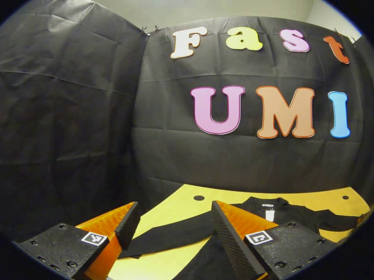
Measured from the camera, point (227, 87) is 0.760 m away.
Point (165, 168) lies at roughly 0.910 m from the camera.
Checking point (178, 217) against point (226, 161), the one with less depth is point (178, 217).
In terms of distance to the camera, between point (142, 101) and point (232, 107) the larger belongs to point (142, 101).
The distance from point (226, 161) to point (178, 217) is 0.431 m.
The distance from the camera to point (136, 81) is 0.958 m.
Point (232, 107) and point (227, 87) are 0.136 m apart.
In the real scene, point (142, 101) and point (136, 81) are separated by 0.191 m, point to point.
